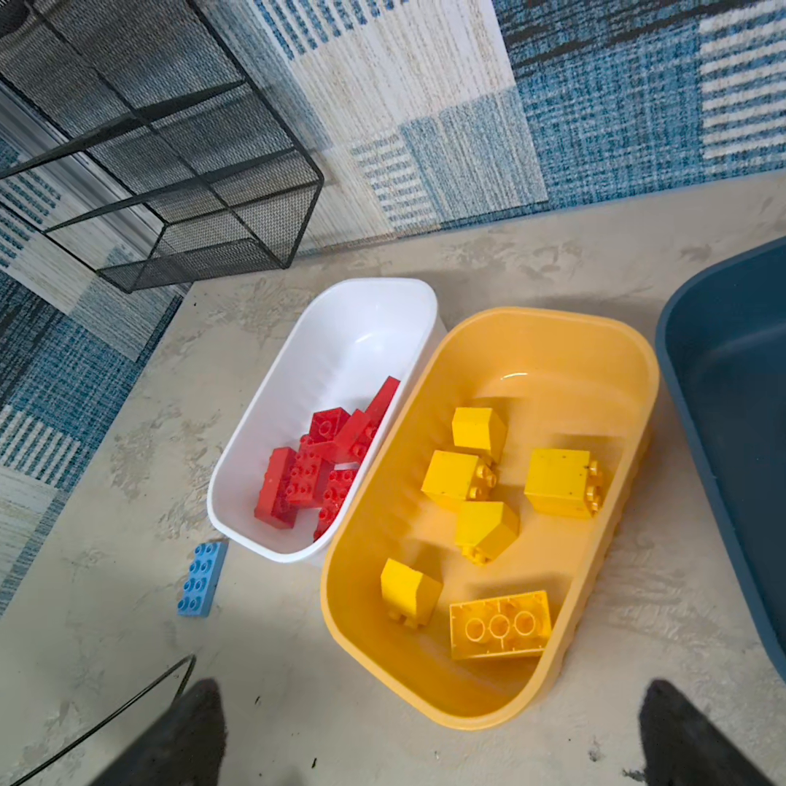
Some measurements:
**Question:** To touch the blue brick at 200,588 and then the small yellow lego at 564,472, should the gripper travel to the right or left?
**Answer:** right

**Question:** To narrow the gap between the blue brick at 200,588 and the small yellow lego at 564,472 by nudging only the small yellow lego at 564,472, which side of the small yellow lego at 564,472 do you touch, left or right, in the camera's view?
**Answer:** right

